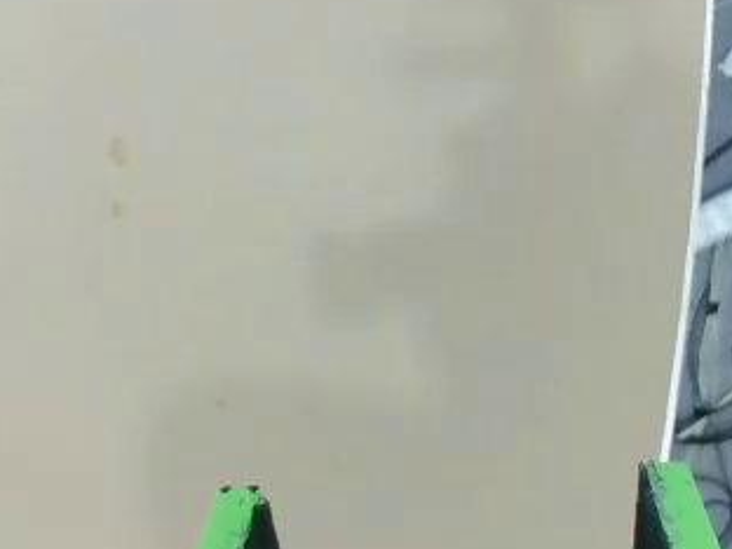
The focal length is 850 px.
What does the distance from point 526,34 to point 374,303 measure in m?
0.118

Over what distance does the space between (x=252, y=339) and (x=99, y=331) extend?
6.4cm

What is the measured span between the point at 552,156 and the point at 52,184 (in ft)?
0.639

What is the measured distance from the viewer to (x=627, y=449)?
1.124 feet

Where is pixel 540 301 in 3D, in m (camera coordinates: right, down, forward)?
(0.068, 0.010, 0.328)

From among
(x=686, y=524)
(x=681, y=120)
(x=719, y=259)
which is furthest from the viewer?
(x=719, y=259)

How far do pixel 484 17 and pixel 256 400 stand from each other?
6.86 inches

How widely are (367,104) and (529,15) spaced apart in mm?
68

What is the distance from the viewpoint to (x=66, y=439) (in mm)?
350

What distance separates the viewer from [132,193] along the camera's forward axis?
322 millimetres

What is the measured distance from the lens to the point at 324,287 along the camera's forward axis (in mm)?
329

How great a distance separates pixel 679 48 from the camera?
300mm

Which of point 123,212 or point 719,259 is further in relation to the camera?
point 719,259

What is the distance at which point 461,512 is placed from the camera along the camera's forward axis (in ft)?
1.155

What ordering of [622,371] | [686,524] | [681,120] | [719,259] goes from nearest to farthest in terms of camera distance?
[686,524], [681,120], [622,371], [719,259]

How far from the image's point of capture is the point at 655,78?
0.997 feet

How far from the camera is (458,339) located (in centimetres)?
33.2

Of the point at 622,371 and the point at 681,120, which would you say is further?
the point at 622,371

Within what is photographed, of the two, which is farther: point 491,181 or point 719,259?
point 719,259

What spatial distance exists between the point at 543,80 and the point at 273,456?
7.30 inches

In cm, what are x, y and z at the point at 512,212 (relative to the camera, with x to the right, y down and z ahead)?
(5.5, -2.4, 31.9)

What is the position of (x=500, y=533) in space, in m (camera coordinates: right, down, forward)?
(0.058, 0.112, 0.354)

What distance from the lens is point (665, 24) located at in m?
0.299
